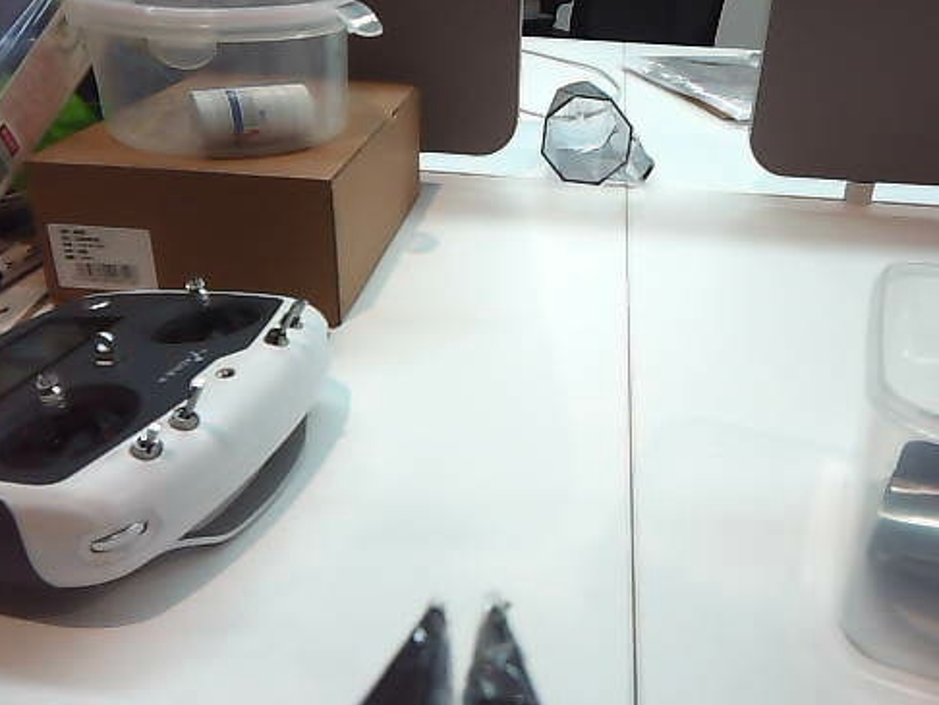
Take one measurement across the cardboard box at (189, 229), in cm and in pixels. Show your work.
True size ≈ 25.4 cm
Edges: (45, 254), (416, 190)
Size in pixels = √((416 − 45)² + (254 − 190)²) = 376 px
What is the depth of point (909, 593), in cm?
34.1
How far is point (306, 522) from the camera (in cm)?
36.0
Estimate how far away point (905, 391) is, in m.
0.477
